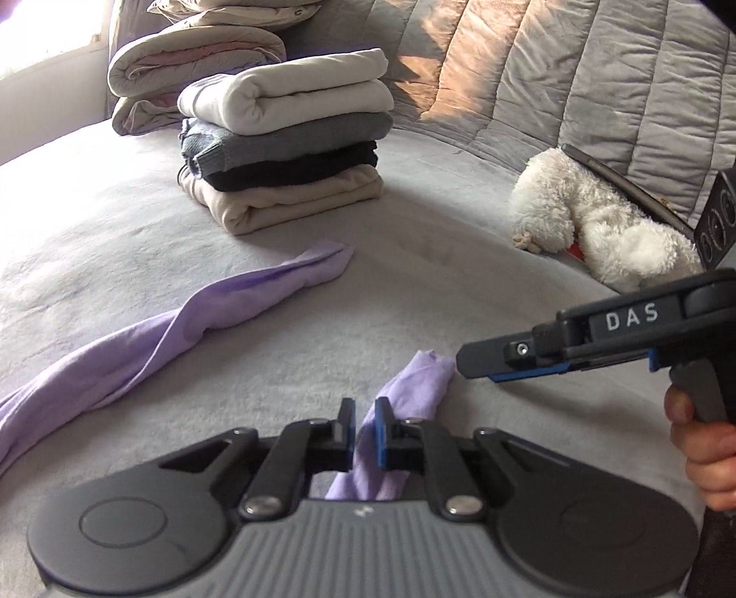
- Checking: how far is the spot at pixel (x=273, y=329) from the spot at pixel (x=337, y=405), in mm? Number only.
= 71
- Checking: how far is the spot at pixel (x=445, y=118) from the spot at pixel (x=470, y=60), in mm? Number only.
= 150
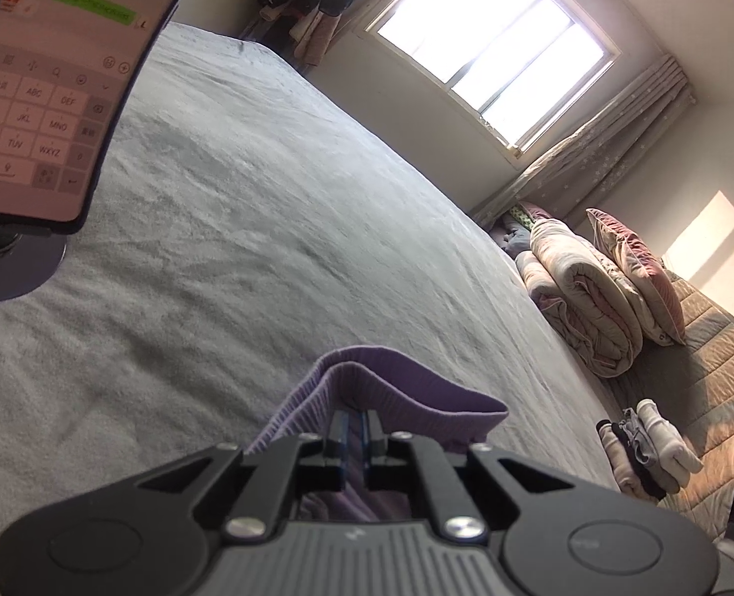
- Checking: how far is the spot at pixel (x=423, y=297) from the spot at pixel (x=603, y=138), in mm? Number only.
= 2569
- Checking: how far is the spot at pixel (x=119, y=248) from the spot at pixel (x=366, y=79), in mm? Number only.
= 2568
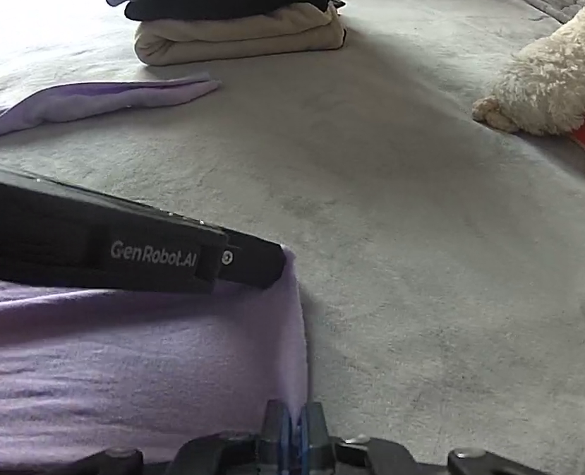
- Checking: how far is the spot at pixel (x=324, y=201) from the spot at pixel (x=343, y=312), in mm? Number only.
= 81
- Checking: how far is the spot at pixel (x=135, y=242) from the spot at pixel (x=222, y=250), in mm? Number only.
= 31
